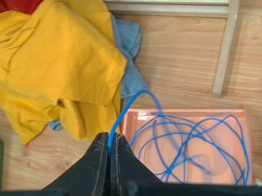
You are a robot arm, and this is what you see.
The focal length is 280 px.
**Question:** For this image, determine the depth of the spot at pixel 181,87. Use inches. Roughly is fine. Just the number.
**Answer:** 17

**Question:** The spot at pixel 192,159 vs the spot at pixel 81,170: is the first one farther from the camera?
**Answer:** Yes

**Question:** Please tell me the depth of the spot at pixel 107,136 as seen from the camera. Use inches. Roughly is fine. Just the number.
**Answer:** 5

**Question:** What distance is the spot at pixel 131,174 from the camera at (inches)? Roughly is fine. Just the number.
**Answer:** 3

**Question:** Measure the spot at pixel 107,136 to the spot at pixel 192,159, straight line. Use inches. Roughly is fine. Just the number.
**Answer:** 11

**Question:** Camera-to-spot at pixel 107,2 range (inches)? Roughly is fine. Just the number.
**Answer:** 19

